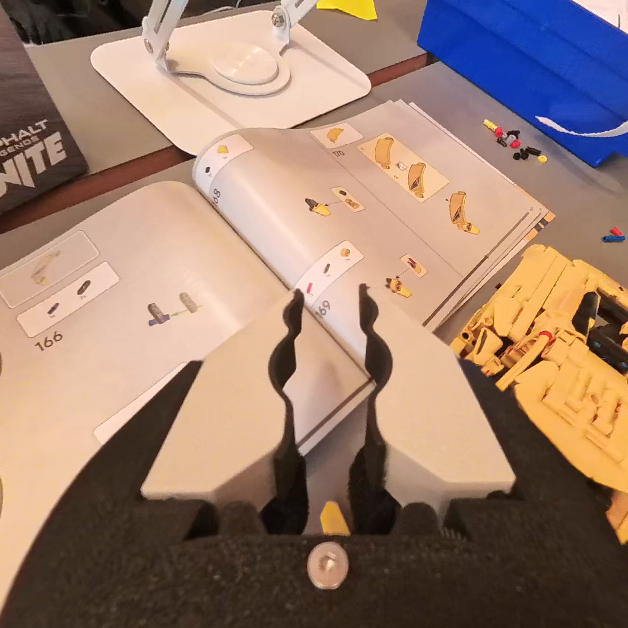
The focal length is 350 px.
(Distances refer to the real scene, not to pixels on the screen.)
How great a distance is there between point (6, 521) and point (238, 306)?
13.8cm

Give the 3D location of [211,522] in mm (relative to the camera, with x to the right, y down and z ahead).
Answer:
(-18, 37, 62)

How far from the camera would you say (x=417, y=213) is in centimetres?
28.9

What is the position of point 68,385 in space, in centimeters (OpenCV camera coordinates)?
(-12.5, 3.8, 18.6)

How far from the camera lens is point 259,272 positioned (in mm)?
221

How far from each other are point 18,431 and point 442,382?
199 mm

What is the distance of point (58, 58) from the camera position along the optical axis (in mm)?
317

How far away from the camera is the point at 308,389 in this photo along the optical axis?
0.184 metres

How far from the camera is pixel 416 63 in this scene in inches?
16.53

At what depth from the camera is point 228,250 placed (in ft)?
0.734

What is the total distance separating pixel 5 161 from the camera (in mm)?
217

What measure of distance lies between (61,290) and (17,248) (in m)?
0.049

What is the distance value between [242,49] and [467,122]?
0.793 ft

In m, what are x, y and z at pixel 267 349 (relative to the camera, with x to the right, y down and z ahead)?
(-0.012, 0.010, 0.099)

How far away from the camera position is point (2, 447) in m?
0.171

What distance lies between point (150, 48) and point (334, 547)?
39.0 centimetres

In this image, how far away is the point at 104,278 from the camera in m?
0.209
